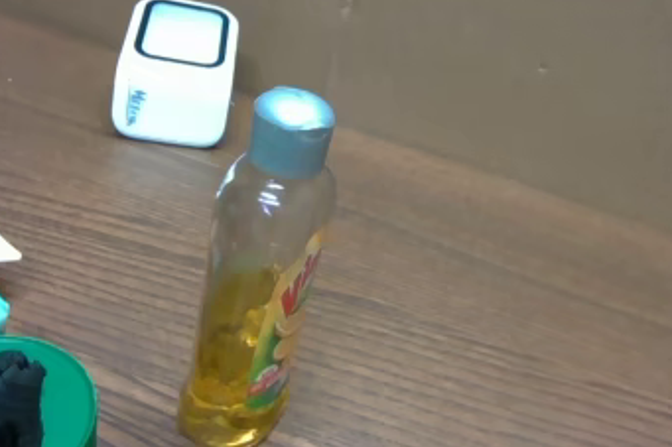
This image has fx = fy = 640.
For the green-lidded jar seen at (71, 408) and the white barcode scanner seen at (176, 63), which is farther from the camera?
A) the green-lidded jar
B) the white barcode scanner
B
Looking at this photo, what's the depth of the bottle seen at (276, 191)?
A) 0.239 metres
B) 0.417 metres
A
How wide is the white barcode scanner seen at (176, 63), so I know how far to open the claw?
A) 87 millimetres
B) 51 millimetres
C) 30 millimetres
A
